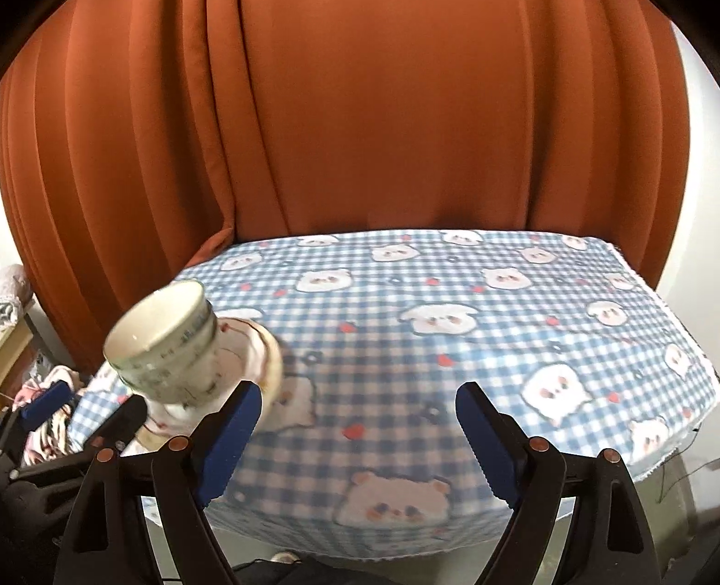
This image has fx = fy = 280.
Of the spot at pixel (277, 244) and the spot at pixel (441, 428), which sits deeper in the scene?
spot at pixel (277, 244)

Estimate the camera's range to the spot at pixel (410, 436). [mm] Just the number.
249

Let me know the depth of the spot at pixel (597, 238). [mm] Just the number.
625

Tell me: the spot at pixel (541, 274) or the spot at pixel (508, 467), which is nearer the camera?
spot at pixel (508, 467)

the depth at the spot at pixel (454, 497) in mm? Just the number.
190

